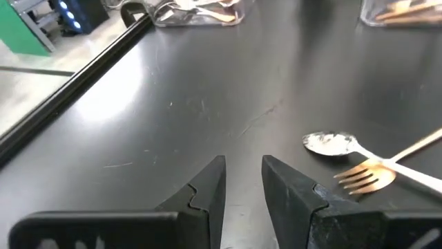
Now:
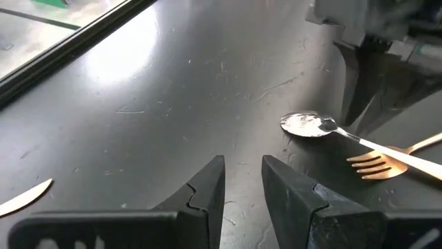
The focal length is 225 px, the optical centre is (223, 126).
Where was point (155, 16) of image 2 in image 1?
[134, 61]
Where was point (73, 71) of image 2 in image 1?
[59, 128]
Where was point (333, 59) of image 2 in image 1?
[309, 84]
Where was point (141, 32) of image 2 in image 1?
[122, 79]
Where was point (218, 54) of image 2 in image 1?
[198, 93]
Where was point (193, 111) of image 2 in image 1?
[180, 155]
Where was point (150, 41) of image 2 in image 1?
[132, 88]
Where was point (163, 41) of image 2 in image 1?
[144, 86]
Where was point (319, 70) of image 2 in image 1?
[296, 95]
